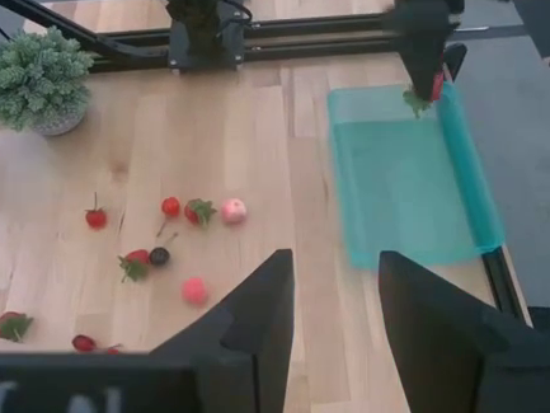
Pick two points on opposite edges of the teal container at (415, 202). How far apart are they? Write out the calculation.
Real span ≈ 19.3 cm
Edge pixels: (337, 184), (479, 164)
Span in the image = √((479 - 337)² + (184 - 164)²) = 143 px
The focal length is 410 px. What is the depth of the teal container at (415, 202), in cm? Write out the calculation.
Distance from the camera = focal length × real span / span in the image = 410 × 19.3 / 143 = 55.3 cm
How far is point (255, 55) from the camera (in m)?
0.697
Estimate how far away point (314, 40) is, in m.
0.706
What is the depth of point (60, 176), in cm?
60.4
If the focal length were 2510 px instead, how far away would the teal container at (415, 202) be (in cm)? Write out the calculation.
Distance from the camera = focal length × real span / span in the image = 2510 × 19.3 / 143 = 338.8 cm
